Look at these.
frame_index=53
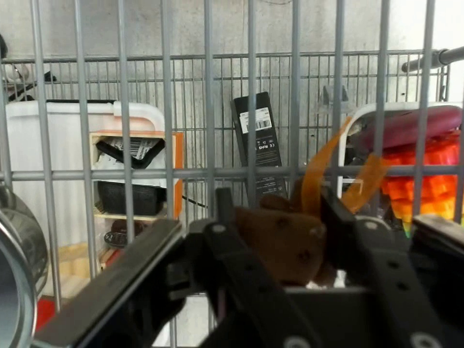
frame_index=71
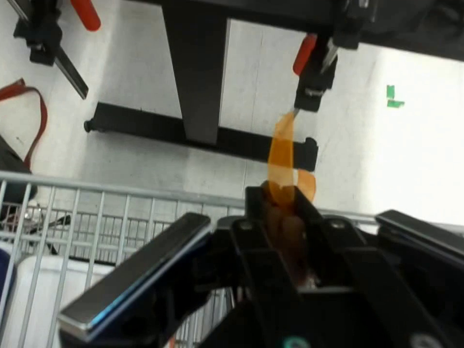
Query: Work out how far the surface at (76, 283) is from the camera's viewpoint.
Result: ~643 millimetres
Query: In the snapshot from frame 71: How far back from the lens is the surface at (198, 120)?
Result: ~758 millimetres
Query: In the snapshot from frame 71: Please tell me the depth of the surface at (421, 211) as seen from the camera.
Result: ~941 millimetres
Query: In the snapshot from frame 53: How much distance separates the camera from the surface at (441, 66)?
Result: ~765 millimetres
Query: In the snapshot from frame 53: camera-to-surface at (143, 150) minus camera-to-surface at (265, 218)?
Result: ~427 millimetres
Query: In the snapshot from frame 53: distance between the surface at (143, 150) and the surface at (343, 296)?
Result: ~520 millimetres
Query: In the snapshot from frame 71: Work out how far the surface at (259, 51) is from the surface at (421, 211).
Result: ~618 millimetres
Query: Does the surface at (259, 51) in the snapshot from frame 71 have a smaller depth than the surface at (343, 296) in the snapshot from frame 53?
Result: No
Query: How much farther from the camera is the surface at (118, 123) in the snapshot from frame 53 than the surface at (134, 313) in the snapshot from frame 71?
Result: 500 millimetres
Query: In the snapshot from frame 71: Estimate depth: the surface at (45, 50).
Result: ~326 millimetres
